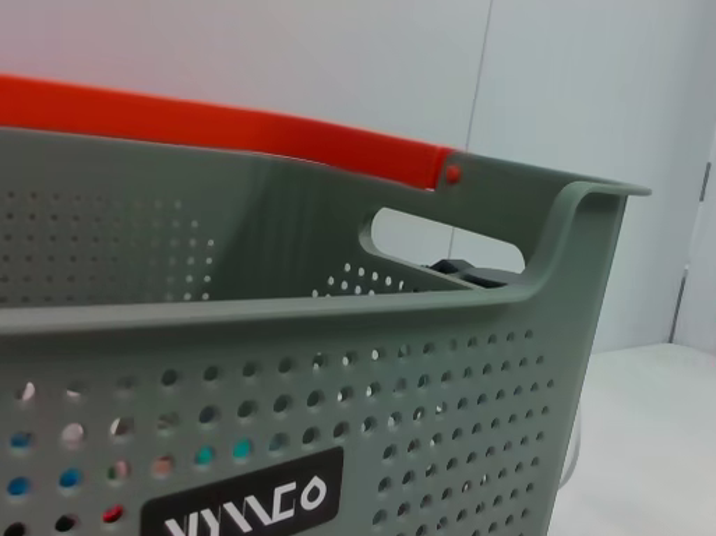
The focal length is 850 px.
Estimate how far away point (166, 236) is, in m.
0.45
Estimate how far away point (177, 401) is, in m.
0.19
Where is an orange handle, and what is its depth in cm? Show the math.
Position in the image: (222, 129)
Edge pixels: (221, 148), (227, 106)
Apparent span = √((227 - 221)² + (148 - 106)²) = 42 px
Actual span ≈ 2.3 cm
Depth = focal length · actual span / apparent span = 850 · 2.3 / 42 = 46.5 cm
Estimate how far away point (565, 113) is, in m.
0.73
